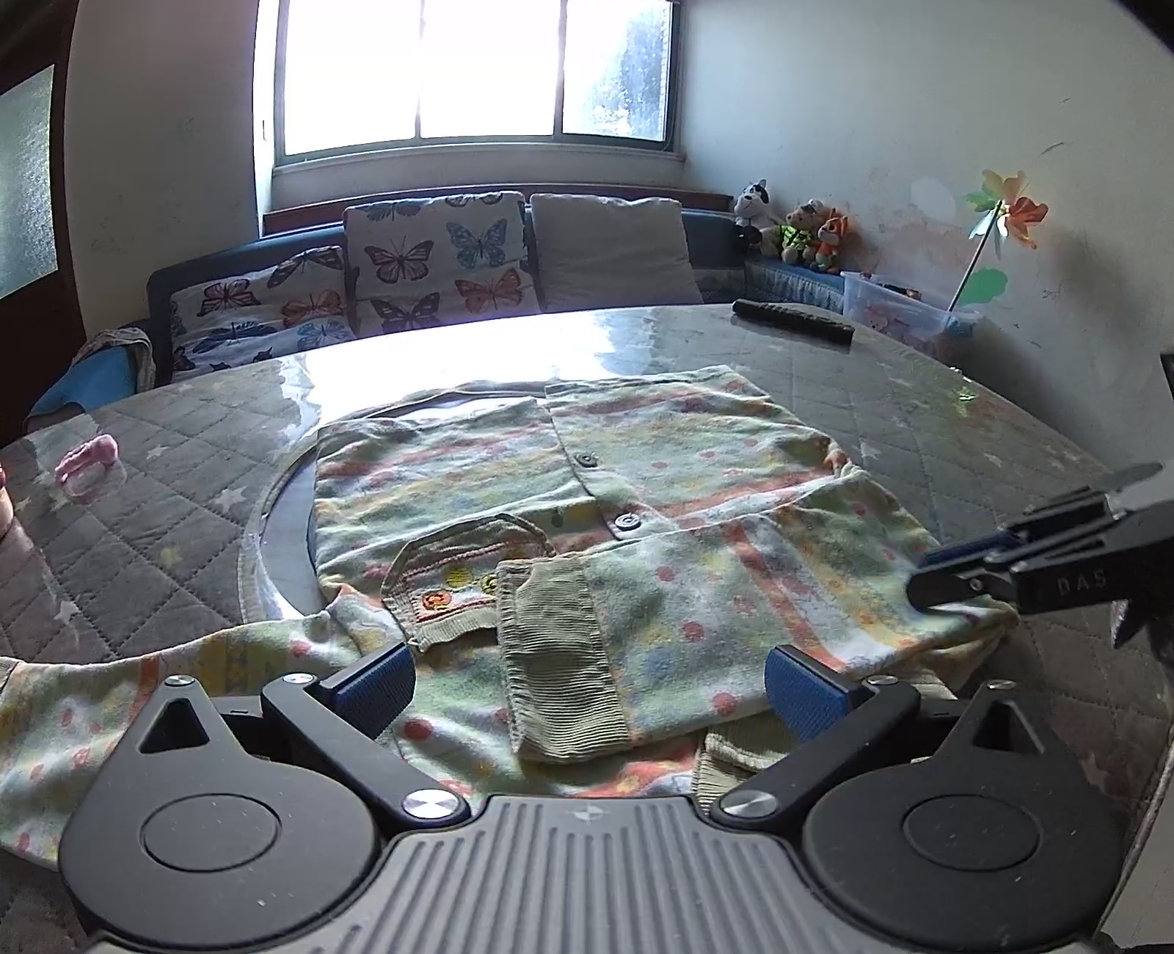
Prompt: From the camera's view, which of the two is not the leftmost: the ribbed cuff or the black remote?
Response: the black remote

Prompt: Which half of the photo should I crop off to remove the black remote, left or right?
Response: right

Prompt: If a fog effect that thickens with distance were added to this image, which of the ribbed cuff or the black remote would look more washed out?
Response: the black remote

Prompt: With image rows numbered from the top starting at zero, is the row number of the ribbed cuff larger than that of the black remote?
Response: yes

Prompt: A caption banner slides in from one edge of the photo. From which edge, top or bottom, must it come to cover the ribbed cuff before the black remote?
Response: bottom

